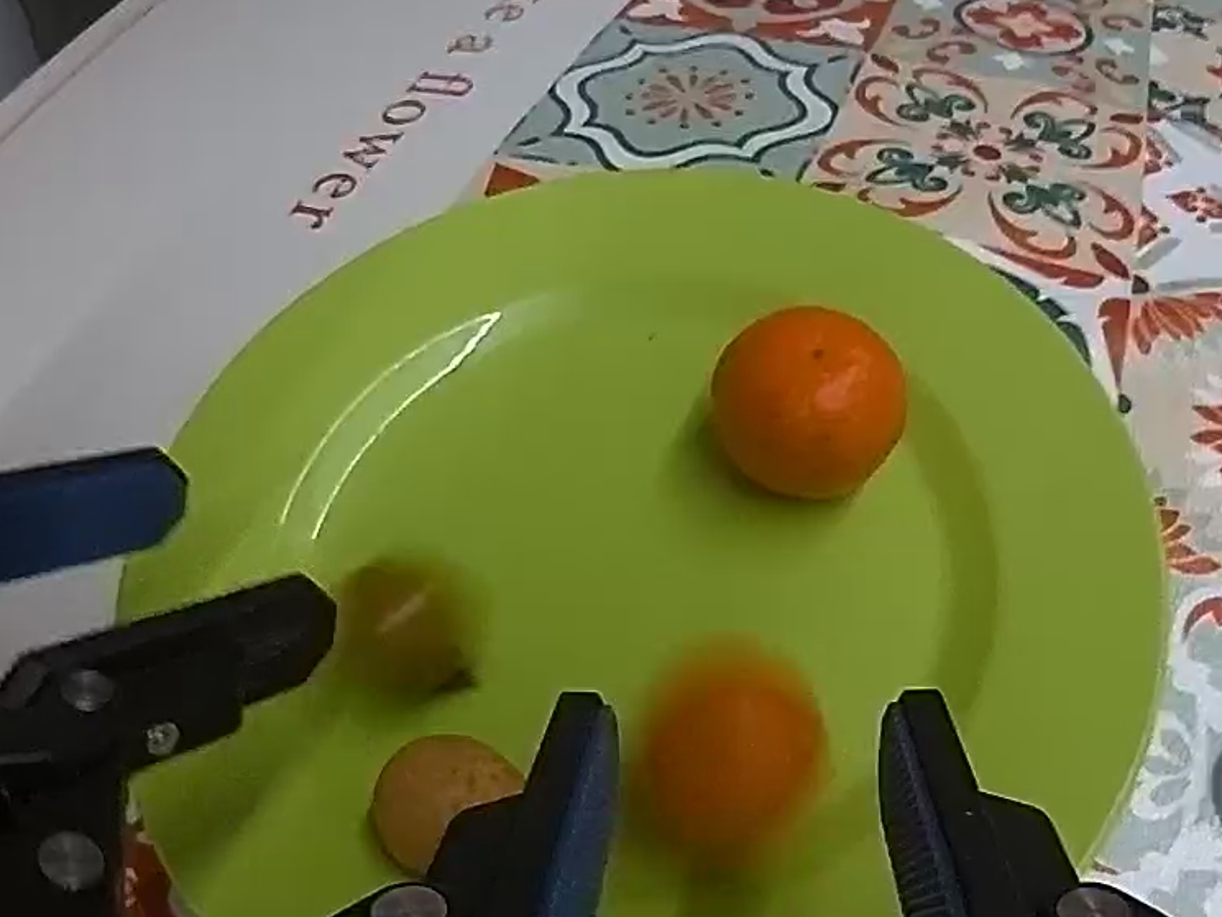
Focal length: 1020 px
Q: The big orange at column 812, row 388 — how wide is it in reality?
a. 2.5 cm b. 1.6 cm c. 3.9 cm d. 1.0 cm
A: c
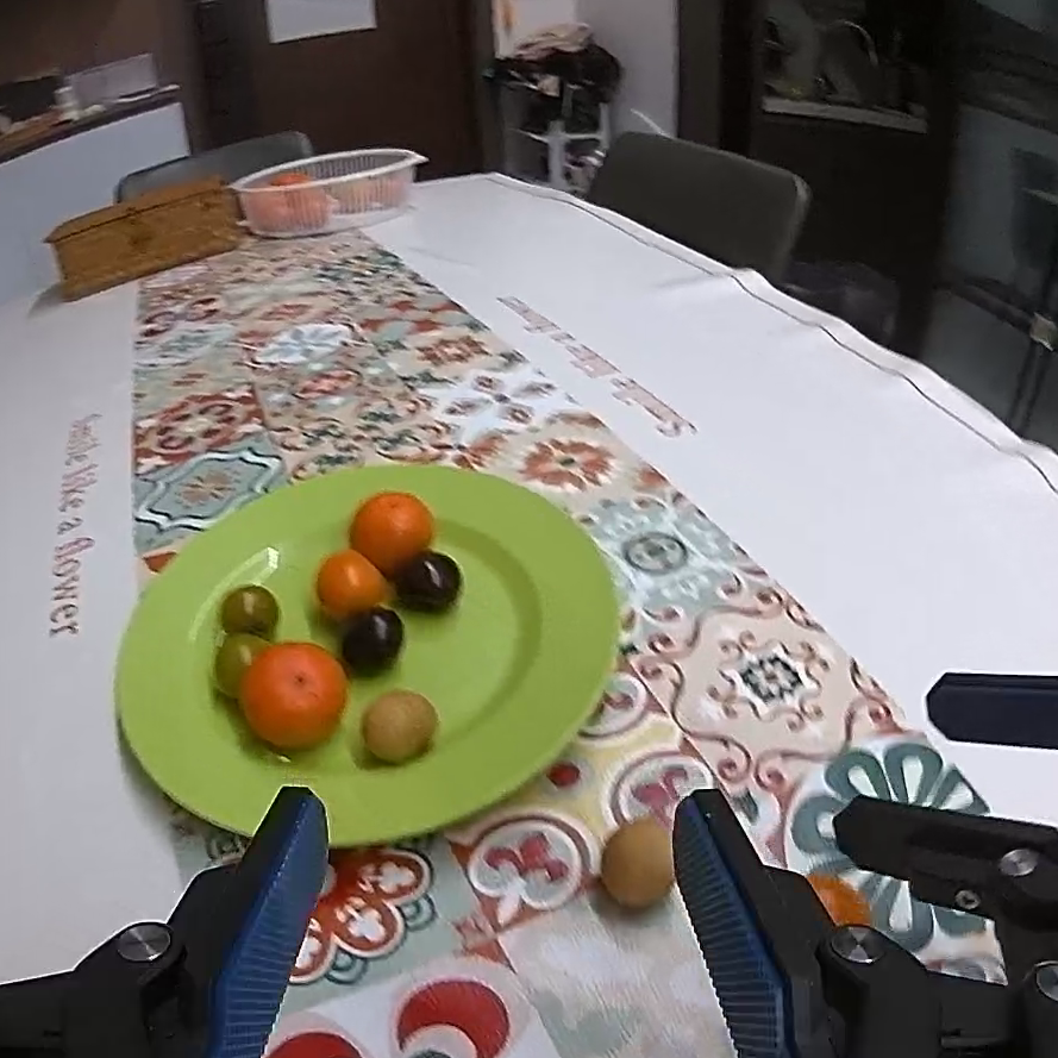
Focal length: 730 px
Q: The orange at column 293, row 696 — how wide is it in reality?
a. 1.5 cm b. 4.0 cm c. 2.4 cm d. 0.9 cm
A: b
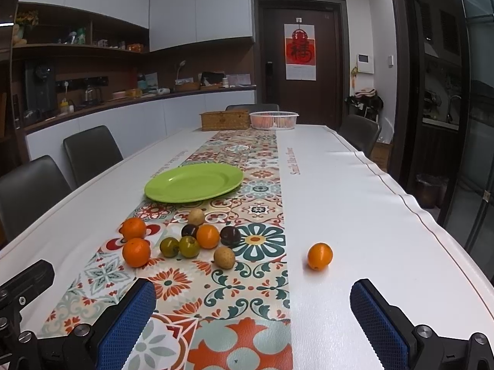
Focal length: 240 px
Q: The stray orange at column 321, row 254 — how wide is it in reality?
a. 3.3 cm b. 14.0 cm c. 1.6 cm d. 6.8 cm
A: a
